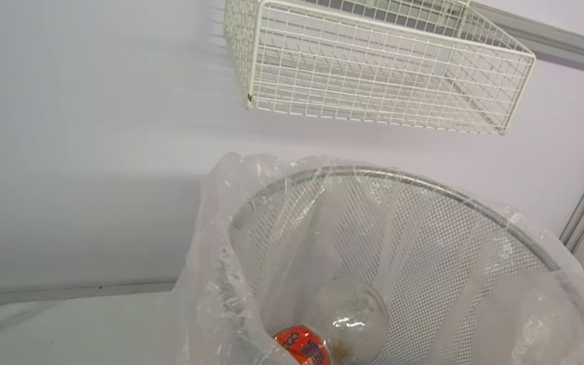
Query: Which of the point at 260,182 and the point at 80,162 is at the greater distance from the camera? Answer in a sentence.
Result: The point at 80,162 is more distant.
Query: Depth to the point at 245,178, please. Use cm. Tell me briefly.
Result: About 33.6 centimeters from the camera.
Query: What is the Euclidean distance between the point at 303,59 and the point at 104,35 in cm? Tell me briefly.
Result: Somewhere around 18.4 centimeters.
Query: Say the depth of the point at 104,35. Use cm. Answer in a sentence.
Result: It's roughly 51.7 centimeters from the lens.
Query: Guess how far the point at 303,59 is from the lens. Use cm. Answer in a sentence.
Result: It's about 55.0 centimeters away.
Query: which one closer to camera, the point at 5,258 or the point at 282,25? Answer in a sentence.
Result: The closer one is the point at 282,25.
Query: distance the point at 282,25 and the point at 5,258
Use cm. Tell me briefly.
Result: Somewhere around 39.2 centimeters.
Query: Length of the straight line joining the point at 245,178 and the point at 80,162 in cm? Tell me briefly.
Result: Somewhere around 30.6 centimeters.
